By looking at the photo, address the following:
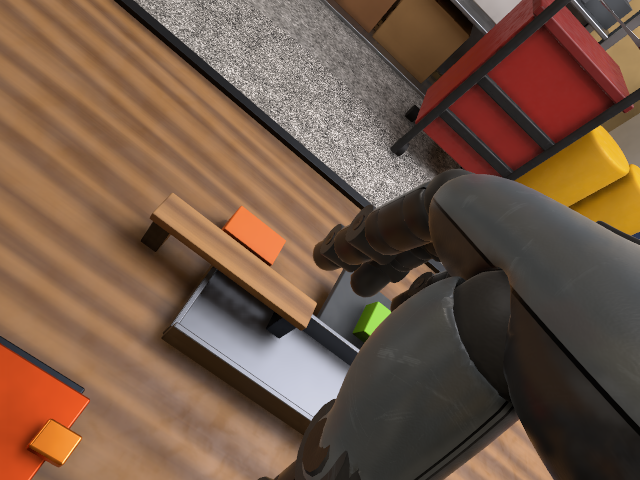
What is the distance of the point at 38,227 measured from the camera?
1.756 feet

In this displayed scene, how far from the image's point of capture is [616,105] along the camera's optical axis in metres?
2.195

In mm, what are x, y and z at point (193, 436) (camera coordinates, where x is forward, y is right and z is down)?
(525, -145, 225)

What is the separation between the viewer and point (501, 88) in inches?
92.63

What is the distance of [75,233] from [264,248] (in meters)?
0.240

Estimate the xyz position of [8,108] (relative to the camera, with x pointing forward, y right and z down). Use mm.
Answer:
(583, -396, -167)

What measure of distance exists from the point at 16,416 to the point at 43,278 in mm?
254

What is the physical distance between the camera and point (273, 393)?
1.832 feet

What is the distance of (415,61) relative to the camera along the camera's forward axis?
10.891 ft

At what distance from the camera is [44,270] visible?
1.696ft

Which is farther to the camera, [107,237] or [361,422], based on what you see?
[107,237]

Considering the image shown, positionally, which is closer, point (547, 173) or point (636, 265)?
point (636, 265)

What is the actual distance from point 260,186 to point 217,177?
0.256 feet

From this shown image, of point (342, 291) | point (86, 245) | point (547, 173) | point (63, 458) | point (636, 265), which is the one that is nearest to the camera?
point (636, 265)

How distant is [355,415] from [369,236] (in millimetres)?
83

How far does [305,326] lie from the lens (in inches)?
23.54

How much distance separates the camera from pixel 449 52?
320.6cm

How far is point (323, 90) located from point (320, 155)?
533 mm

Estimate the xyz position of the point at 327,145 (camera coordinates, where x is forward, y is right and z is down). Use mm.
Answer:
(2421, 40, -498)

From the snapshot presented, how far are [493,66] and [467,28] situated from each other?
3.559 feet

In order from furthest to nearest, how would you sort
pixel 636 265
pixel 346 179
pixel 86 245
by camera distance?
pixel 346 179 → pixel 86 245 → pixel 636 265

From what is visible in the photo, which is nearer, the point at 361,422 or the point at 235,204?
the point at 361,422

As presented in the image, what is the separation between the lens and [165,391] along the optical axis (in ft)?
1.741
